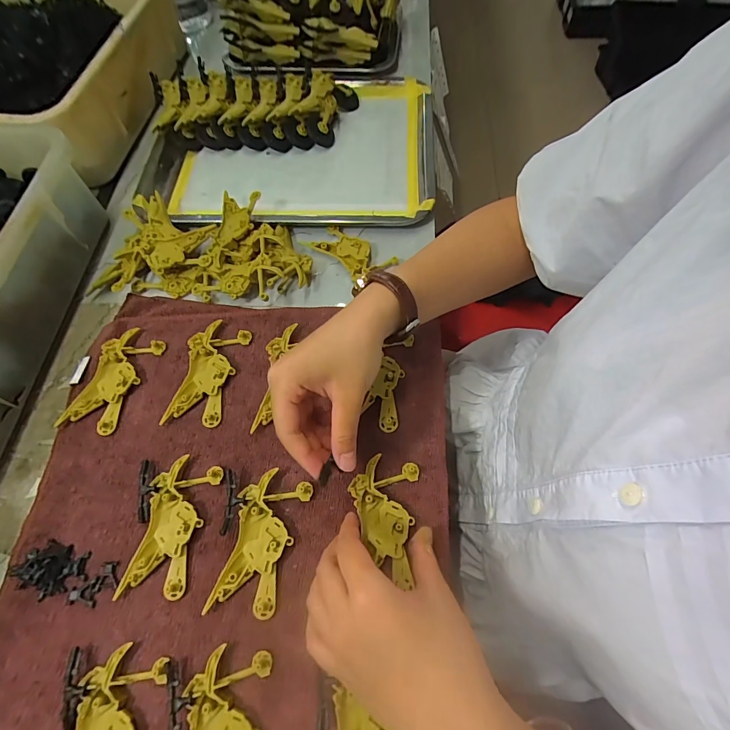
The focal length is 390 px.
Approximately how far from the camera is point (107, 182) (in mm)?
473

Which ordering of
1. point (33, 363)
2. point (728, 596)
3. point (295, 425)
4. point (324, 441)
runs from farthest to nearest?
point (33, 363) → point (324, 441) → point (295, 425) → point (728, 596)

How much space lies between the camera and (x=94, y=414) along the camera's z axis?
34.7cm

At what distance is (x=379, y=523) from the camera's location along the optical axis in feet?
0.97

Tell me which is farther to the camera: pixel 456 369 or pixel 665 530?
pixel 456 369

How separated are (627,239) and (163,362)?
15.31 inches

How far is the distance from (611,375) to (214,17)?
30.04 inches

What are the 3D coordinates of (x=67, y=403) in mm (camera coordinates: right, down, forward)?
(-272, 36, 352)

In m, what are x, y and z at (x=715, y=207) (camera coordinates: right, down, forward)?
(0.161, -0.072, 0.177)

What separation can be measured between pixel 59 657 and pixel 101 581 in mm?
50

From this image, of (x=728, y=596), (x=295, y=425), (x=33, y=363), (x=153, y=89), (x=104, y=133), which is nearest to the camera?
(x=728, y=596)

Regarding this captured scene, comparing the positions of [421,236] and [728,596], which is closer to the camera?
[728,596]

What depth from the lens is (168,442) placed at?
337mm

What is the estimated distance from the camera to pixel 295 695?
261mm

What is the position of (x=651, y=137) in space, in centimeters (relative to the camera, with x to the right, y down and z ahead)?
(15.5, -12.3, 20.9)

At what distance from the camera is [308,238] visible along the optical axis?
0.44 meters

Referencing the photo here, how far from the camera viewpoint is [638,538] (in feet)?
0.60

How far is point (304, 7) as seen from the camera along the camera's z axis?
482 millimetres

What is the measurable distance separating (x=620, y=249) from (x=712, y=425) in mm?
135

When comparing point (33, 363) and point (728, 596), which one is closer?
point (728, 596)

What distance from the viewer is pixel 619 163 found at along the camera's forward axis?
0.23m

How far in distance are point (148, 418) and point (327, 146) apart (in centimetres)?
38.2

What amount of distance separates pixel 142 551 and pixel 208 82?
1.697 ft
